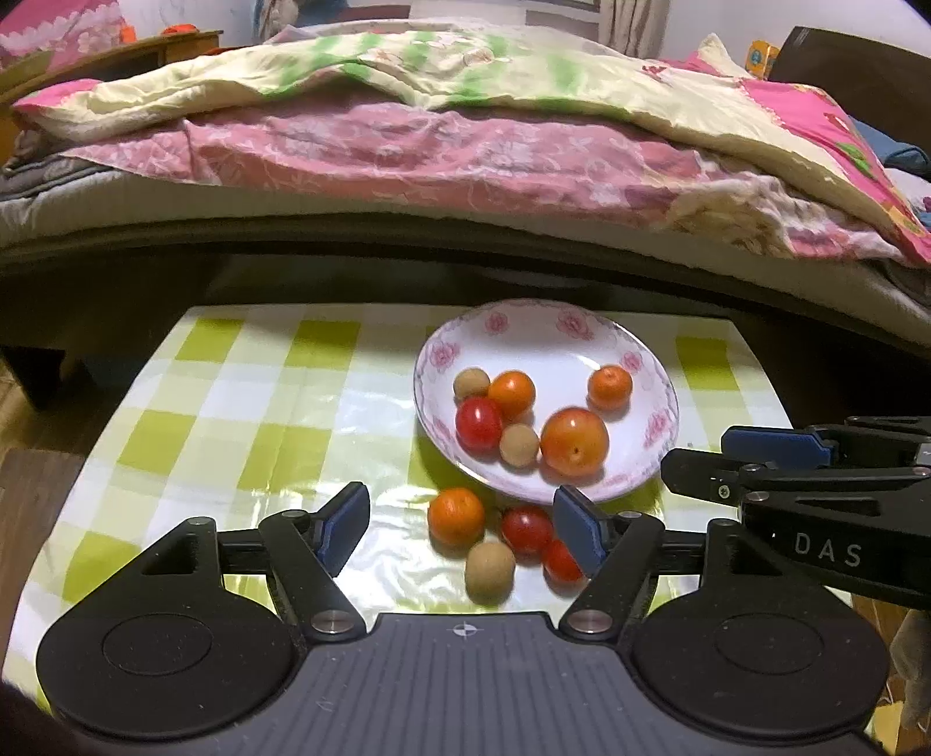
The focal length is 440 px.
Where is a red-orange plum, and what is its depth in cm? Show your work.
Location: (575, 441)
Edges: (574, 407), (574, 477)
Span in the image = 477 − 407 = 70 px
True span ≈ 4.3 cm
Depth = focal length × true span / span in the image = 440 × 4.3 / 70 = 27.0 cm
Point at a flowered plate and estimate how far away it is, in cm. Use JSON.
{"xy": [582, 343], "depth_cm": 34.6}
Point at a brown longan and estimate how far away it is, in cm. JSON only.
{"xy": [490, 571], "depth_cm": 21.5}
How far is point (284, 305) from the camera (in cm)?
37.7
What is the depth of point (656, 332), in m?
0.363
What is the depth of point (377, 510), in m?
0.256
